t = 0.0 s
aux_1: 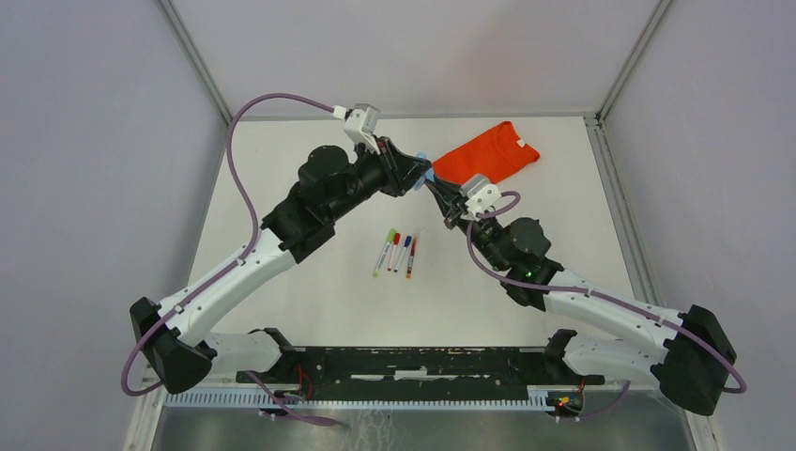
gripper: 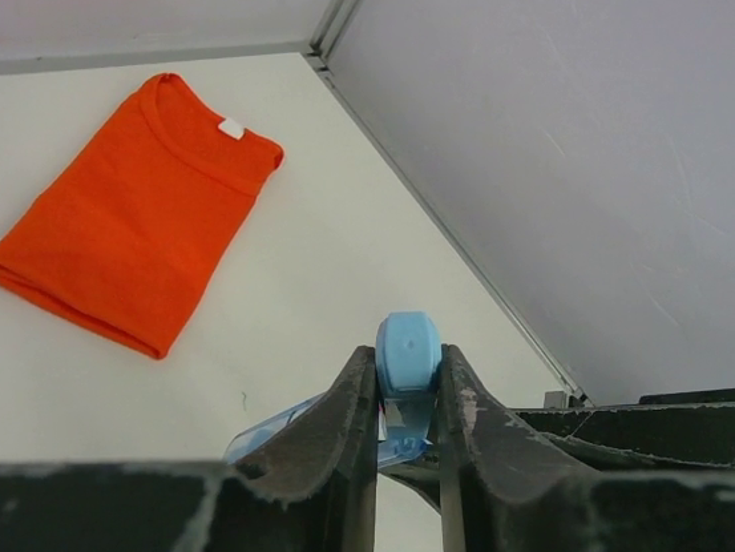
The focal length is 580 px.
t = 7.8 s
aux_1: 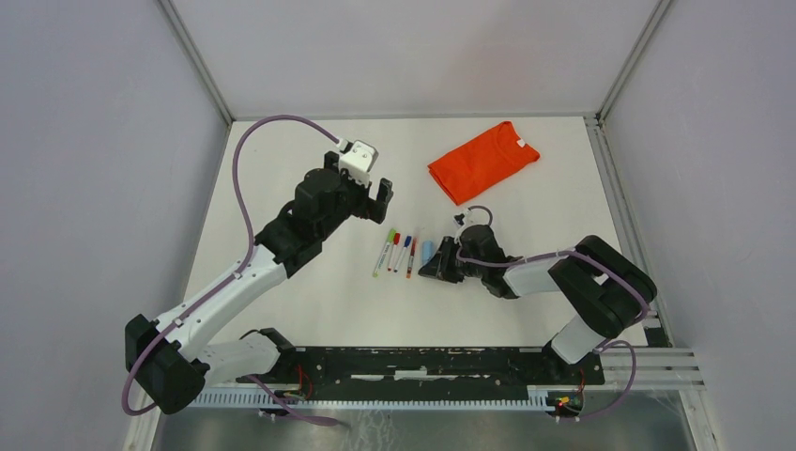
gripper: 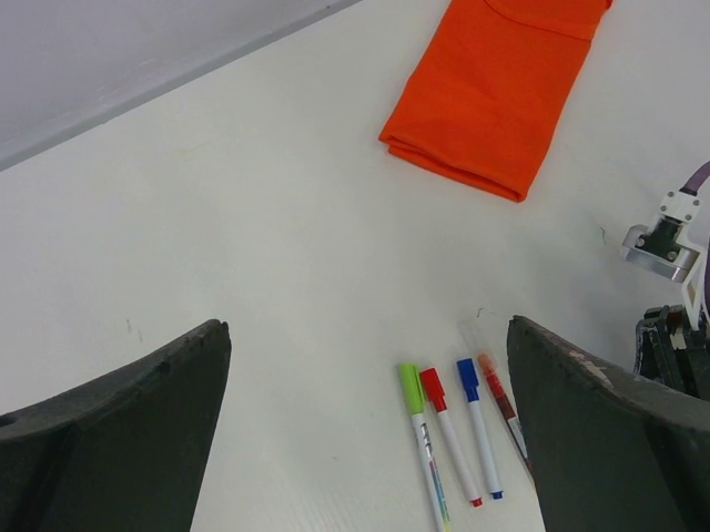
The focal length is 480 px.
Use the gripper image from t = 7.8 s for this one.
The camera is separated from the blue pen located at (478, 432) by 36.0 cm.
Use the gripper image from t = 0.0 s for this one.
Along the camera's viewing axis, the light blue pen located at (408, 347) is 12.4 cm out.
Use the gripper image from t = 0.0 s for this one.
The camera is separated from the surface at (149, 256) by 52.9 cm.
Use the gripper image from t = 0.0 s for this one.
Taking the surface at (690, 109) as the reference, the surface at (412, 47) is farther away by 20.7 cm.
